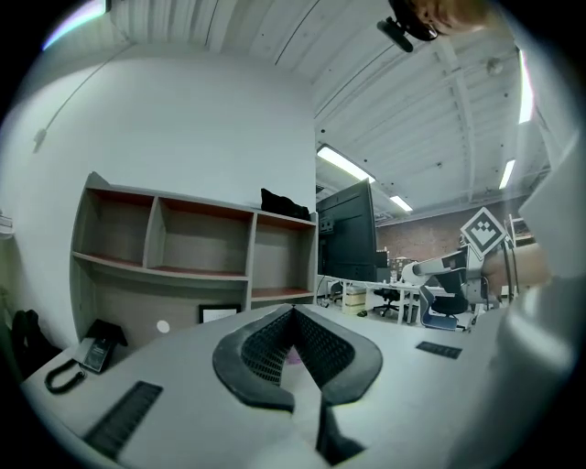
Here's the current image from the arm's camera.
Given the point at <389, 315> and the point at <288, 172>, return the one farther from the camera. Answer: point at <389, 315>
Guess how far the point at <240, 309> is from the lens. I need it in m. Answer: 0.48
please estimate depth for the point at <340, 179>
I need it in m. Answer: 2.69
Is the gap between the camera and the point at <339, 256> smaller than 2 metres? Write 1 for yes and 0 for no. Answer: 1
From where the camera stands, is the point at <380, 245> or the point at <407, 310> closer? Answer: point at <407, 310>
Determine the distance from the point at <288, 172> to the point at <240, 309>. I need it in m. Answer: 0.67
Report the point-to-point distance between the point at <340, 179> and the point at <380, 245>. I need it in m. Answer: 3.58
